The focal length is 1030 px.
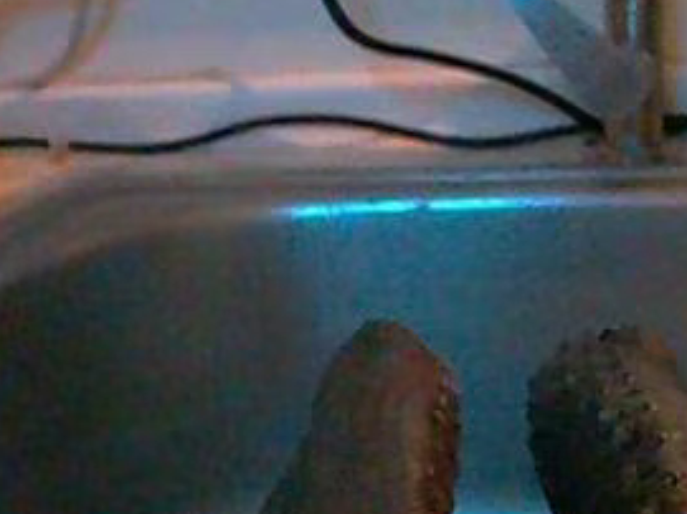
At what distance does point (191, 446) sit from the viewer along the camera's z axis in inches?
17.80

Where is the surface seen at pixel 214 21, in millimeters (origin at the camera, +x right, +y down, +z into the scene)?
(-67, -125, 548)

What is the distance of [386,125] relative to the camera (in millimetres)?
516

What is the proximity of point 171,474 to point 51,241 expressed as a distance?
0.371 ft

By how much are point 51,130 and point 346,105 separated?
0.166 metres

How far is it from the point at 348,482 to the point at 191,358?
383mm

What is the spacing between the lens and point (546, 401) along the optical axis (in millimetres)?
96

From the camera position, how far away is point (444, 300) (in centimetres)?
44.7

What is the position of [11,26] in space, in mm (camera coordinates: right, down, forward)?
(-181, -127, 577)

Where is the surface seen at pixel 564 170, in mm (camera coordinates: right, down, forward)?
(99, -38, 443)

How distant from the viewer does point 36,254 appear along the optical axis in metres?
0.417

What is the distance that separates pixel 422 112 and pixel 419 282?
4.18 inches

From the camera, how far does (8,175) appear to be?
52.0 centimetres

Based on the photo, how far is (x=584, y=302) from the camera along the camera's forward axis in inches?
17.05

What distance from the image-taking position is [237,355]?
457 mm

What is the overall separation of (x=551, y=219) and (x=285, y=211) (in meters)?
0.118

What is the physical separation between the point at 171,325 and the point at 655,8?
253 mm

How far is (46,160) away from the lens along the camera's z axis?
544 mm
